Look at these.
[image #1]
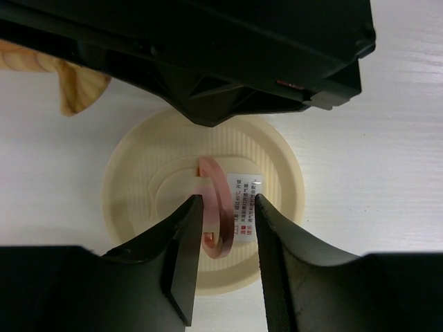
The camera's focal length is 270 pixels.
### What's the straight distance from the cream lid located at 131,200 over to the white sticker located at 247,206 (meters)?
~0.066 m

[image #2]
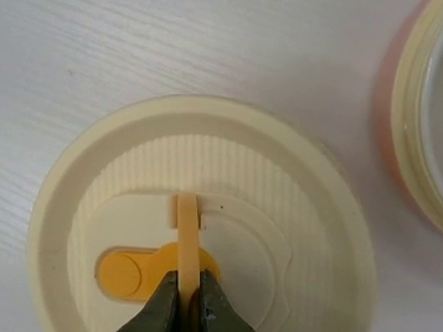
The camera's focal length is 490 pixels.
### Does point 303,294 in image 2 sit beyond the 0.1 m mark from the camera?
yes

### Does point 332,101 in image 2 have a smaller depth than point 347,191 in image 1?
no

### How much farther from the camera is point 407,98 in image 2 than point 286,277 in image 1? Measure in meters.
0.100 m

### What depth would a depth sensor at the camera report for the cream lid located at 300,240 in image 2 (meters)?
~0.151 m

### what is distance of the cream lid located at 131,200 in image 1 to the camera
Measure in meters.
~0.152 m

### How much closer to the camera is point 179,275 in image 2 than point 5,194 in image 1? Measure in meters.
0.021 m

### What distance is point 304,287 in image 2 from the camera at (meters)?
~0.151 m

